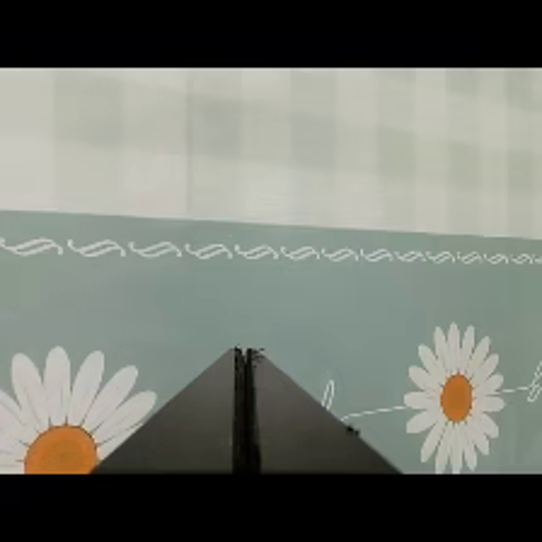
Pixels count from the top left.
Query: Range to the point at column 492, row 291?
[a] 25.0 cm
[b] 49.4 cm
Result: b
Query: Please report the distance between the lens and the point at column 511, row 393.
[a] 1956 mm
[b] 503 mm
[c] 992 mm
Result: b
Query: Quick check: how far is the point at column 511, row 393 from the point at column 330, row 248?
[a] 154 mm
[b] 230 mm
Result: b
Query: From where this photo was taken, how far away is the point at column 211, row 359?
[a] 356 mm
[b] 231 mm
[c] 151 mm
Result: a
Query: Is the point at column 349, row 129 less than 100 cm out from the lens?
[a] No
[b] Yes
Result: b
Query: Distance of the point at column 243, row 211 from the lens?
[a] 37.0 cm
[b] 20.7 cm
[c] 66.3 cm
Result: a
